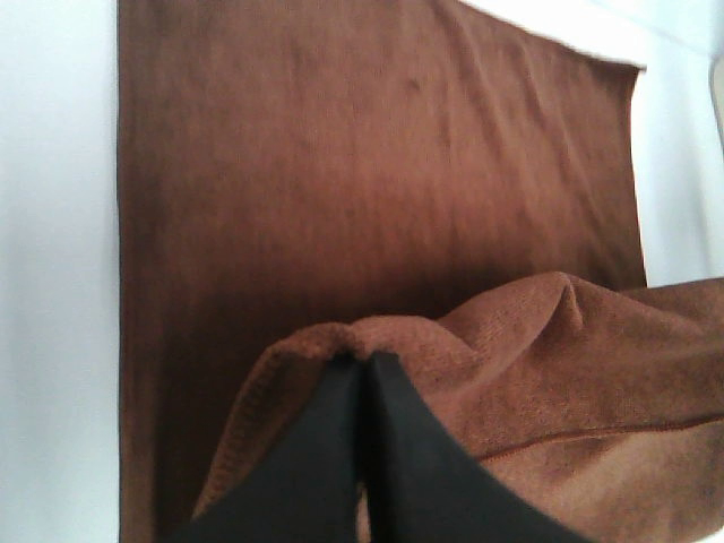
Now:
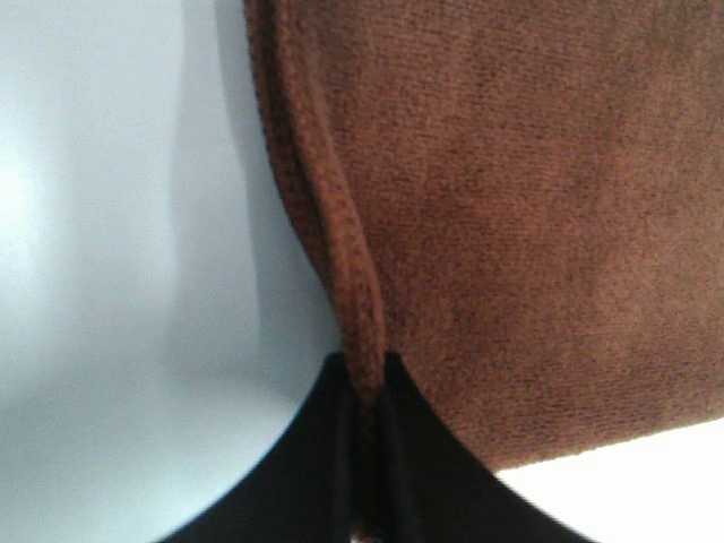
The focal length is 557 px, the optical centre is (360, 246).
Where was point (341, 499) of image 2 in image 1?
on the gripper
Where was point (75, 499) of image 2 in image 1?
out of view
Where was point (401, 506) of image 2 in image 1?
on the gripper
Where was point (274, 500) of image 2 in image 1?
on the gripper
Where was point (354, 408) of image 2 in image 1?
on the gripper
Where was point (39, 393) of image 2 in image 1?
out of view
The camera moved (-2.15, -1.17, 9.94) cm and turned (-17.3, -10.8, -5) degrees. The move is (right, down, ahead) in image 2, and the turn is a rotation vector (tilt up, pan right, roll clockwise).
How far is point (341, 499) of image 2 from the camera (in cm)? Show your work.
In image 1: it moves with the camera, so can't triangulate
Depth by eye ≈ 6.8 cm
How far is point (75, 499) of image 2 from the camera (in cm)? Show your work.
In image 1: out of view, so can't triangulate
Depth by eye ≈ 11.0 cm
